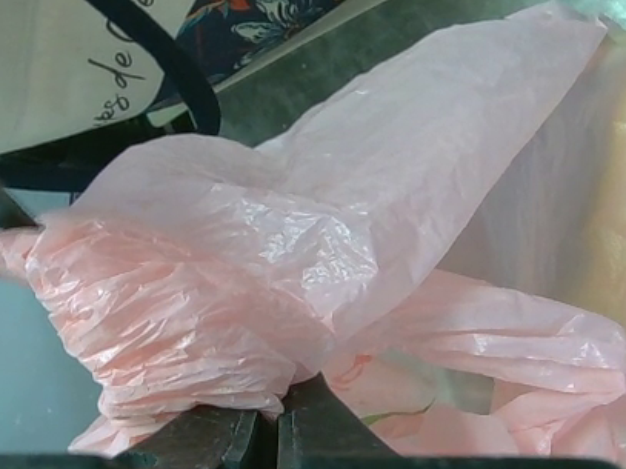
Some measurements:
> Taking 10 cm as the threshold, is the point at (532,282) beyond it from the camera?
Yes.
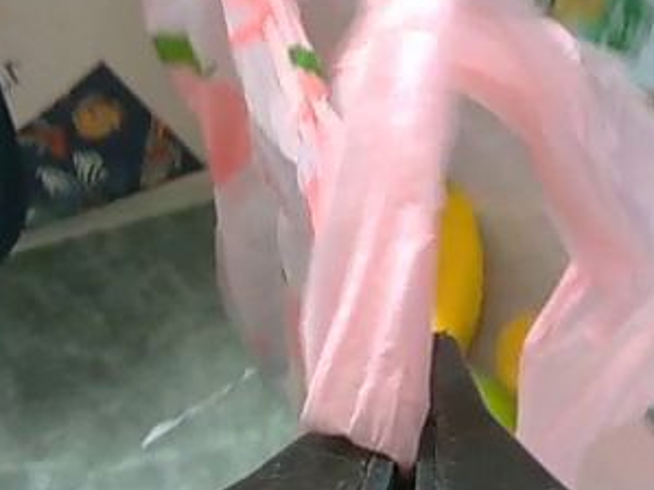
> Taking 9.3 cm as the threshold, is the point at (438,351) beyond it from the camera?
Yes.
